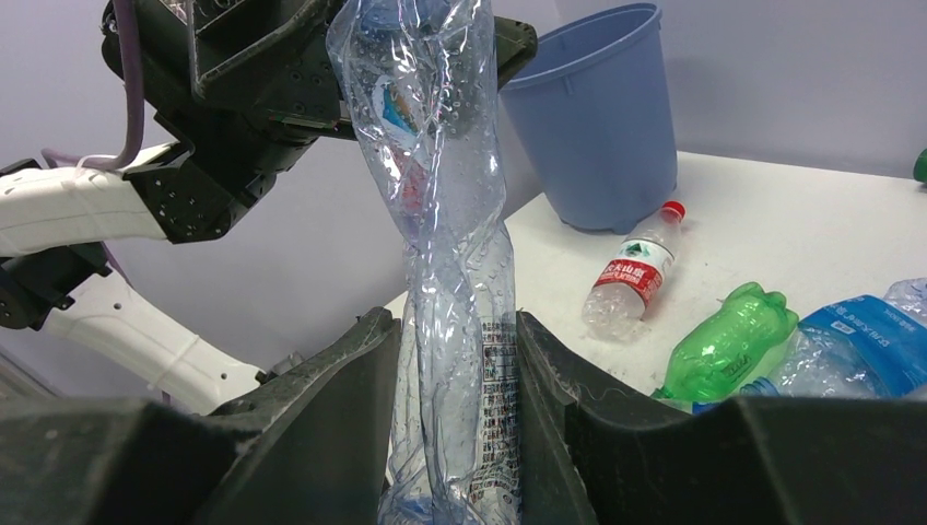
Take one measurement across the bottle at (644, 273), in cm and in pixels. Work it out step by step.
True span ≈ 6.3 cm
Edges: (615, 255), (661, 283)
Span in the image = √((661 − 615)² + (283 − 255)²) = 54 px
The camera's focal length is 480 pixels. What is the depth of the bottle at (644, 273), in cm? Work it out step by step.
Depth = focal length × true span / span in the image = 480 × 6.3 / 54 = 56.0 cm
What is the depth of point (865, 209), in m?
0.558
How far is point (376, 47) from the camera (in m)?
0.124
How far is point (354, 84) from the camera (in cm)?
12.5
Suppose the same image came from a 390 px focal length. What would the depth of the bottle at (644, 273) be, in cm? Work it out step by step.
Depth = focal length × true span / span in the image = 390 × 6.3 / 54 = 45.5 cm
